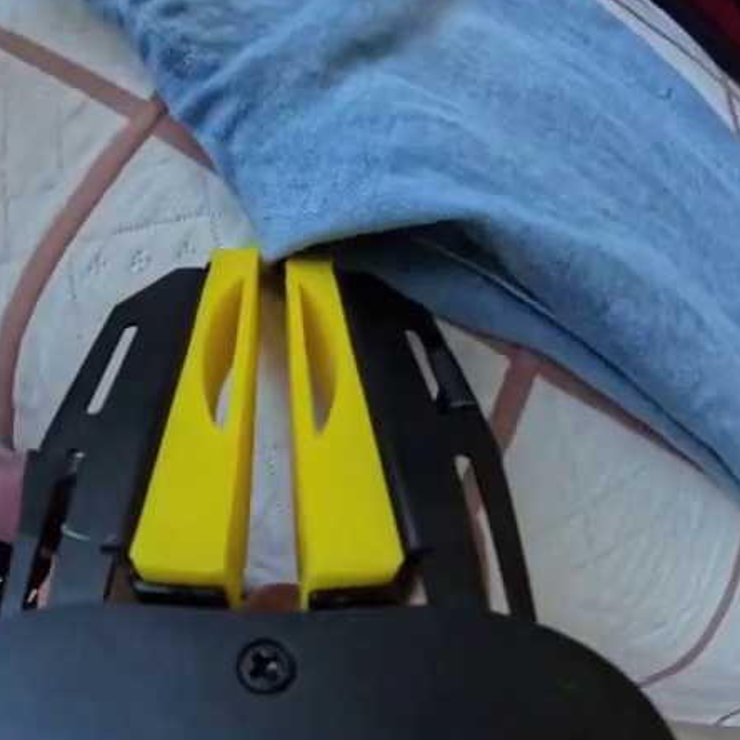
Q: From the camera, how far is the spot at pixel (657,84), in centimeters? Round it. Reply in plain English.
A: I'd say 28 centimeters.
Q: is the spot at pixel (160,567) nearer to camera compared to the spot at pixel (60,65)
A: yes
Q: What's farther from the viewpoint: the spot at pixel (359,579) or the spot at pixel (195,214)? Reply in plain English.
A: The spot at pixel (195,214) is further.
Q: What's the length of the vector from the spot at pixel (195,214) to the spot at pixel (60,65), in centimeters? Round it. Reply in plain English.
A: It comes to 12 centimeters.
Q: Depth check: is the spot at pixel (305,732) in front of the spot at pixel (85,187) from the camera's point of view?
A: yes
